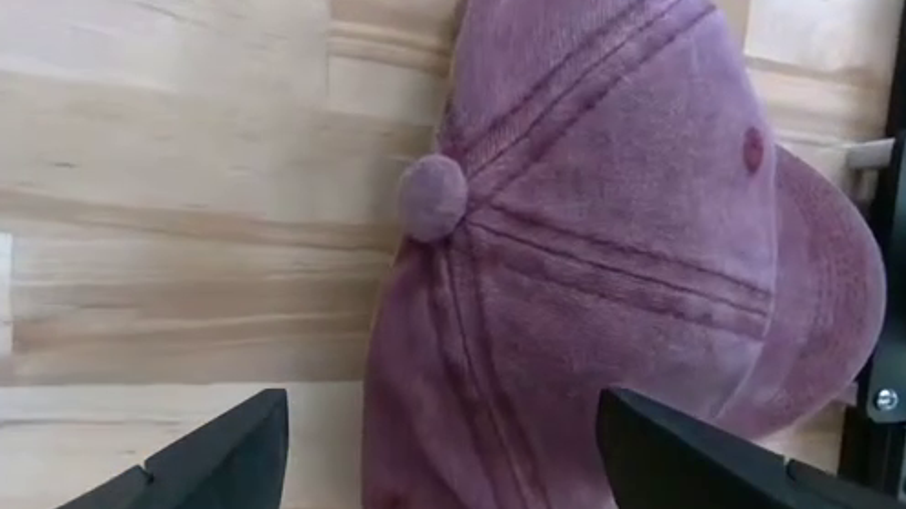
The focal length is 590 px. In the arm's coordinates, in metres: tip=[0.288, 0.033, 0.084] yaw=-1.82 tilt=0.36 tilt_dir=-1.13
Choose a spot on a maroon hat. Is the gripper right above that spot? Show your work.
Maroon hat: pixel (636, 254)
Where the gripper would land: (415, 378)
Error right in the picture ≈ 0.045 m
Error up in the picture ≈ 0.028 m
Picture right, in the arm's axes = (cos(yaw), sin(yaw)) = (cos(-1.82), sin(-1.82)) = (-0.247, -0.969)
Picture up, in the arm's axes = (-sin(yaw), cos(yaw)) = (0.969, -0.247)
Move = error right * picture right + error up * picture up = 0.045 * (-0.247, -0.969) + 0.028 * (0.969, -0.247) = (0.016, -0.051) m
Target = tip + move = (0.288, 0.033) + (0.016, -0.051) = (0.304, -0.018) m
Length of the move = sqrt(0.016^2 + (-0.051)^2) = 0.053 m
Lined up (within 0.02 m)? 0.053 >= 0.02, so no
